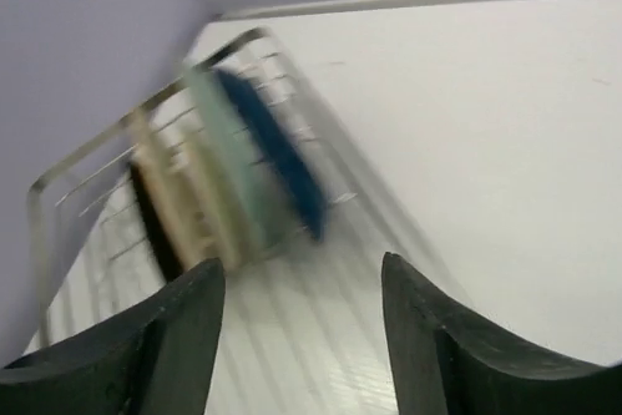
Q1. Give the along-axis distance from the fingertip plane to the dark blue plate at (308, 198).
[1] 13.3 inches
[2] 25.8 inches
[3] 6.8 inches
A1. 3

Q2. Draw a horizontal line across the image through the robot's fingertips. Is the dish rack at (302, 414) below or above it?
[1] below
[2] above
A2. 1

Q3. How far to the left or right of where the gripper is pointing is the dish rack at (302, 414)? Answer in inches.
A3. Left 0.4 inches

